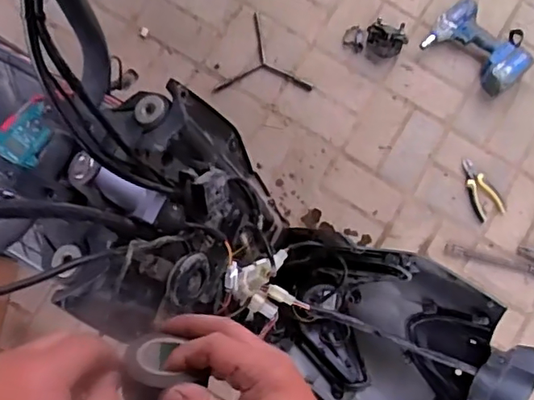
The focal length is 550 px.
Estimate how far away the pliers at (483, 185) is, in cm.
141.2
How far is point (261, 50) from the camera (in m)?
1.355
